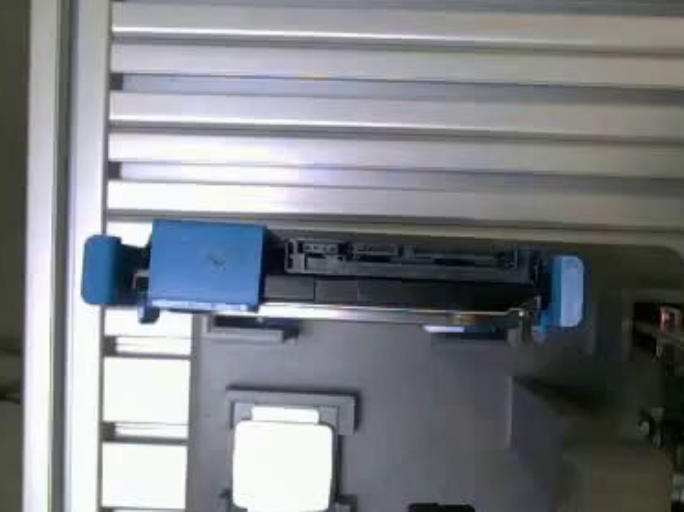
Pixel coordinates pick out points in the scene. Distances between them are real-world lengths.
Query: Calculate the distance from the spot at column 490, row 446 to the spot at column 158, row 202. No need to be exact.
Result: ~0.19 meters
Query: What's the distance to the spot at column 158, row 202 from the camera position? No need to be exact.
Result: 0.34 meters.
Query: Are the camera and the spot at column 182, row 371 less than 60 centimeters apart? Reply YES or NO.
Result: YES
